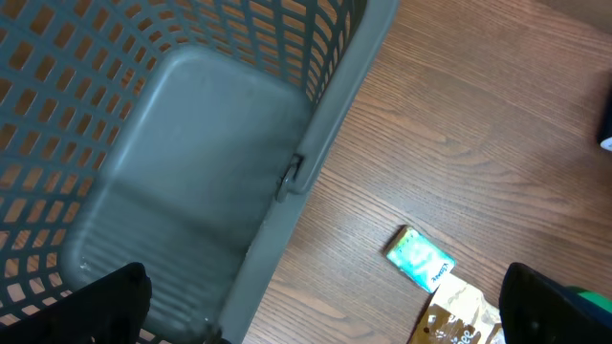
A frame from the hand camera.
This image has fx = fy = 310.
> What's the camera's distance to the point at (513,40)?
About 45.4 centimetres.
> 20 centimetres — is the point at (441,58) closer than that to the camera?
No.
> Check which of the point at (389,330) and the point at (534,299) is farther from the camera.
The point at (389,330).
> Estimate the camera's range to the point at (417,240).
About 39.9 centimetres.
